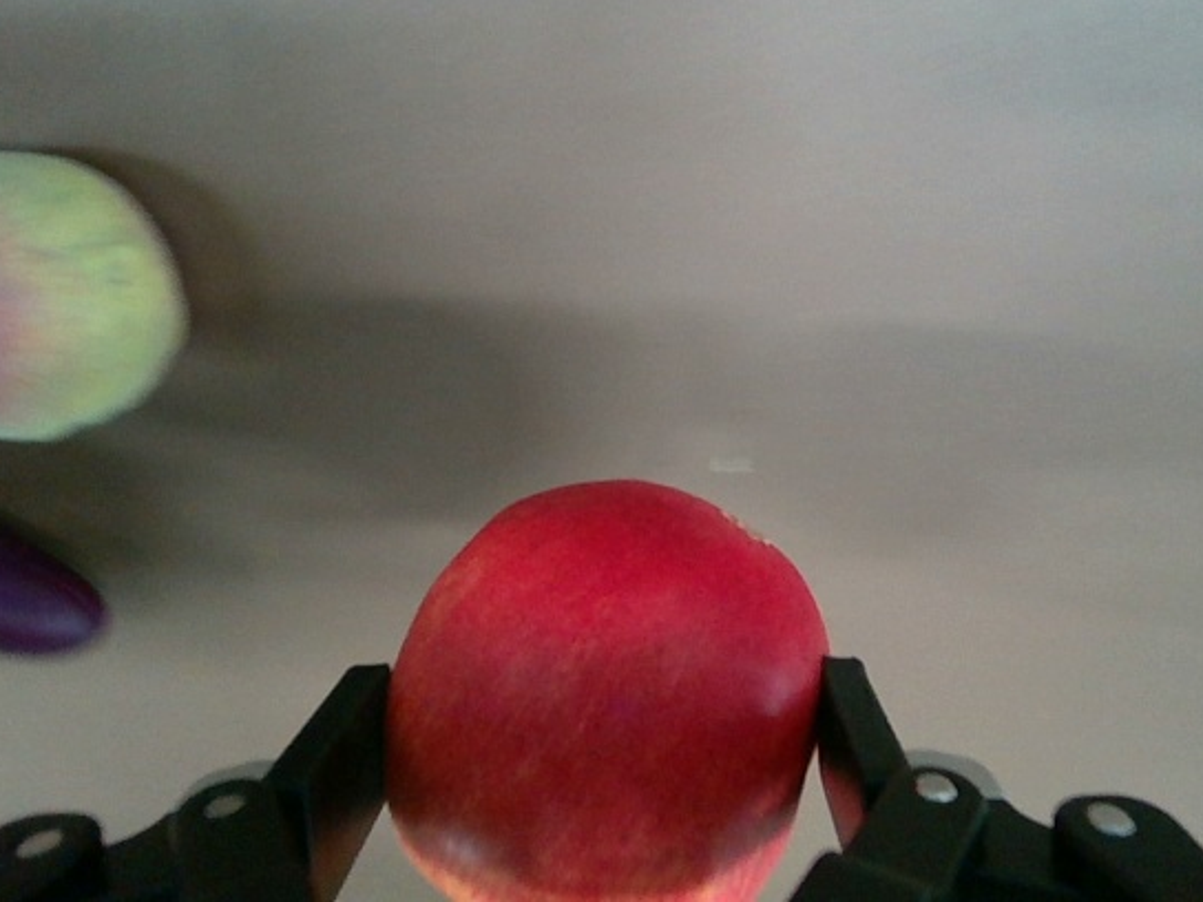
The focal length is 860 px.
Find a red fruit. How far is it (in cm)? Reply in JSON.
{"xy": [604, 679], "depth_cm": 12.1}
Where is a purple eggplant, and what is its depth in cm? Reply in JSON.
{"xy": [16, 598], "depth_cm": 28.0}
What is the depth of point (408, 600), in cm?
30.1
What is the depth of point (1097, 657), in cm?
30.8
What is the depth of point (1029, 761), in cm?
33.4
